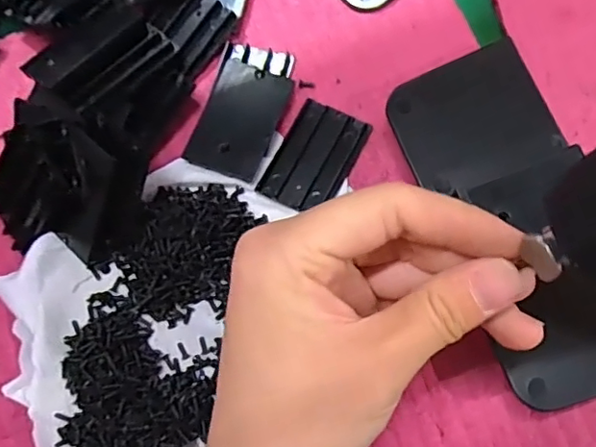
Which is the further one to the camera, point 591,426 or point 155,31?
point 155,31

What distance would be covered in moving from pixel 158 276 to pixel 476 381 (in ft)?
0.490

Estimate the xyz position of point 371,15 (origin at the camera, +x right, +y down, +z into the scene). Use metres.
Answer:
(0.039, -0.106, 0.306)

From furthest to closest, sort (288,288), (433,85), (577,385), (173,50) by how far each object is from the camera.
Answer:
(173,50) > (433,85) > (577,385) > (288,288)

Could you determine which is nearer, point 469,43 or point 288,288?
point 288,288

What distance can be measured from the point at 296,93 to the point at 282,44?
0.093ft

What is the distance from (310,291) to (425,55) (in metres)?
0.171

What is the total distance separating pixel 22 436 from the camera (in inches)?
10.74

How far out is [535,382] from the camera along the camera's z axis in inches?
8.78

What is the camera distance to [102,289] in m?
0.284

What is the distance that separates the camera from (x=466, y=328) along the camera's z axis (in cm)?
17.3

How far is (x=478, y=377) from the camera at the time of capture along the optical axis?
249mm

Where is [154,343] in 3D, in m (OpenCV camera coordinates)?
(-0.063, 0.054, 0.274)

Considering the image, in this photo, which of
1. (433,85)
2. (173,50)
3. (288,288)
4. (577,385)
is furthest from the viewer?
(173,50)

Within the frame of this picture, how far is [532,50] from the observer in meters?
0.282

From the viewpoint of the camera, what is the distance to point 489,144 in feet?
0.852

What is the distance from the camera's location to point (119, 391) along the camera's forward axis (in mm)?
263

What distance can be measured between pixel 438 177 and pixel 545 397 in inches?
4.07

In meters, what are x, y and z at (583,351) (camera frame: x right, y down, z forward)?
(0.118, 0.053, 0.226)

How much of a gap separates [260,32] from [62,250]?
0.141m

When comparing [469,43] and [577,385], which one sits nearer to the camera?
[577,385]

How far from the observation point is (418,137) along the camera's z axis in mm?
263

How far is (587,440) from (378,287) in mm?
122
